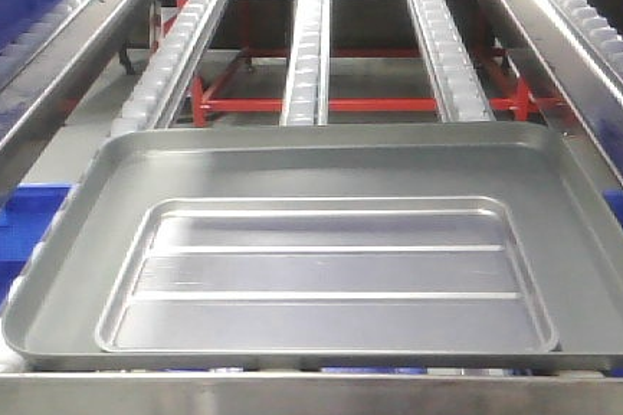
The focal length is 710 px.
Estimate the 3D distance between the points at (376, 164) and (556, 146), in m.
0.13
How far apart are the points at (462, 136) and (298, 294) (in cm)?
21.7
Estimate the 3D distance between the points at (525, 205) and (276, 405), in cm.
23.6
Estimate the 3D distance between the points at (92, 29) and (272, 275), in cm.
45.8
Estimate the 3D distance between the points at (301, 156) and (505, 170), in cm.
15.3
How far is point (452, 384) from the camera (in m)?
0.32
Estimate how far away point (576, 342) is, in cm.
37.0
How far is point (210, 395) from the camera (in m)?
0.33
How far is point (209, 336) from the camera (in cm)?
37.1
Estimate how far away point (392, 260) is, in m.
0.42
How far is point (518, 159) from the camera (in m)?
0.53
